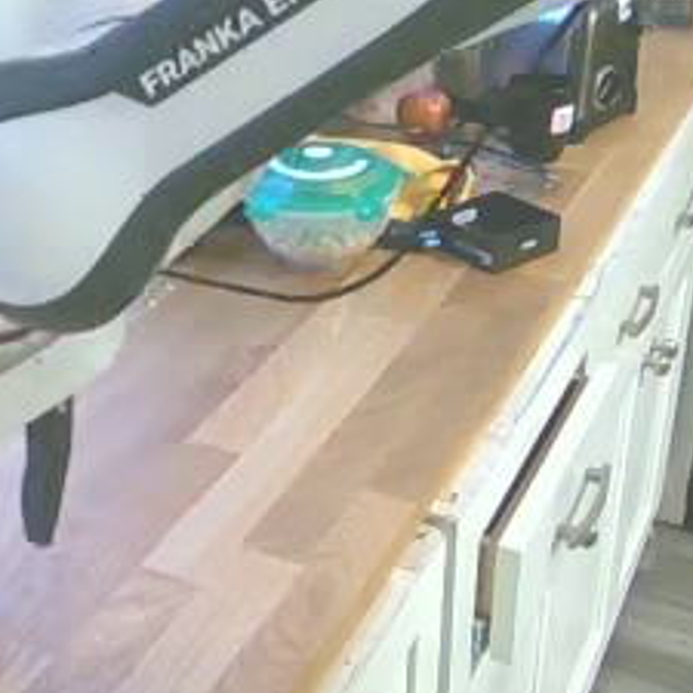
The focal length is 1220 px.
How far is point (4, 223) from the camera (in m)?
0.41
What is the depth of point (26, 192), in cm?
40.4
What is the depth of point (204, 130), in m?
0.39
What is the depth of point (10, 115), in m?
0.40
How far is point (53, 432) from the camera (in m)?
0.66
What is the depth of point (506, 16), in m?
0.37
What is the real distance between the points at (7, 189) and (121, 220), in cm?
3.9
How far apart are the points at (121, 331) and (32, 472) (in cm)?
9.3
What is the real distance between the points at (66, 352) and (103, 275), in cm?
23.0
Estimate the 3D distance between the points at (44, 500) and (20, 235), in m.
0.30
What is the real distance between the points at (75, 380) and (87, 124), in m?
0.28
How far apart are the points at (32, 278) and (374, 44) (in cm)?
13.9
